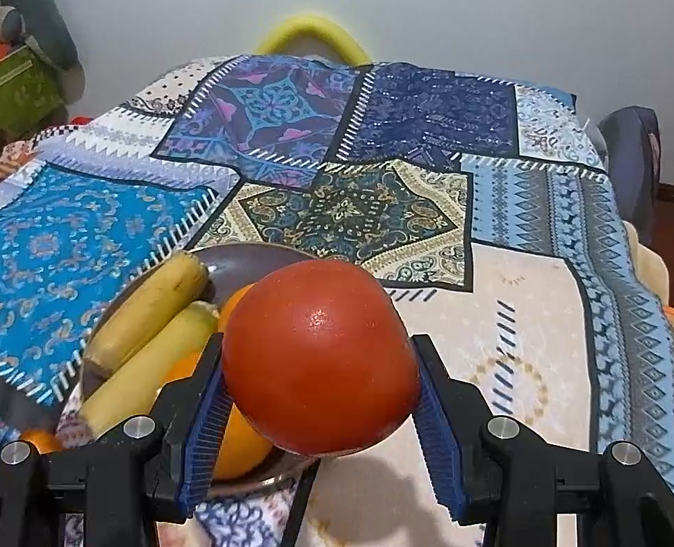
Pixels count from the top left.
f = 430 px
(1) Tell me if the surface at (298, 210) is farther away than the surface at (288, 436).
A: Yes
B: No
Solution: A
(2) How far is the surface at (297, 179) from me, looking through this camera?
A: 24.5 cm
B: 13.4 cm
C: 44.7 cm
Solution: C
(3) Distance of the surface at (252, 62) from the lens?
A: 56.5 cm
B: 31.0 cm
Solution: A
